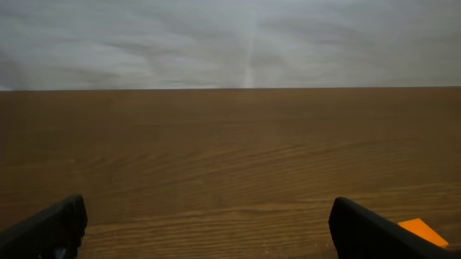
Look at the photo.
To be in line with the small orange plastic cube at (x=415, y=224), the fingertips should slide 25.4 centimeters right.
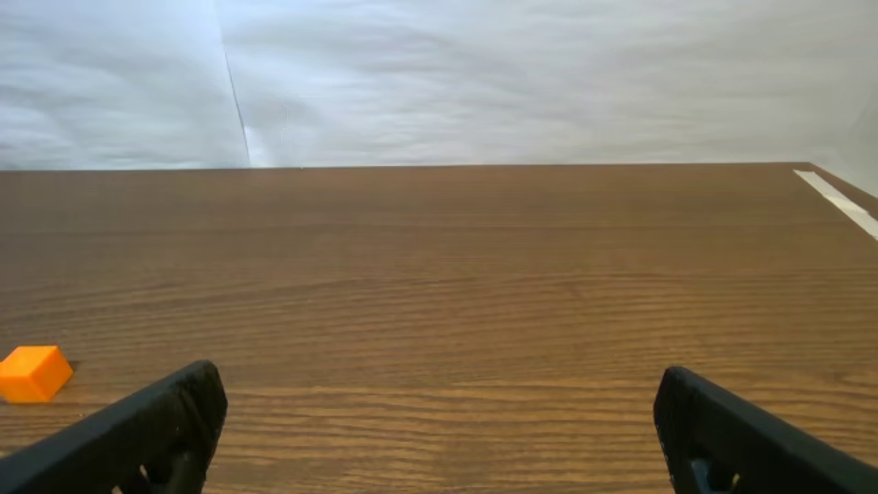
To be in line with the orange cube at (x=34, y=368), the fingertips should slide 26.6 centimeters left.
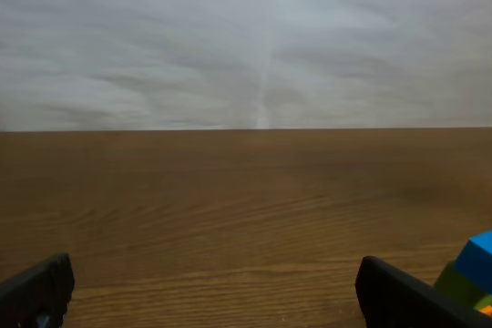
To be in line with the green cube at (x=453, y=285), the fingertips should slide 17.8 centimeters right.
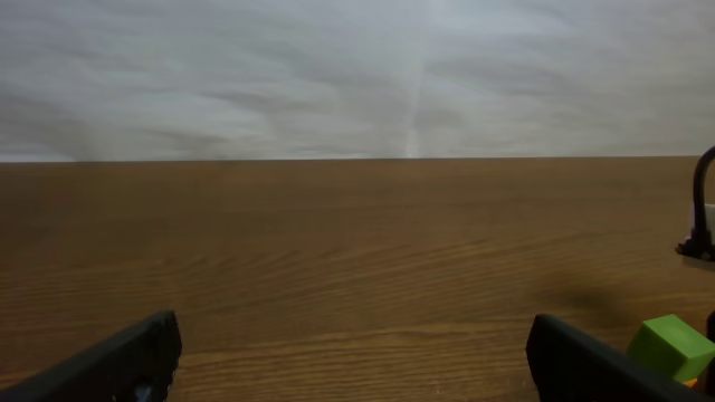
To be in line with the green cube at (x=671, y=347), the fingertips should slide 18.5 centimeters right.
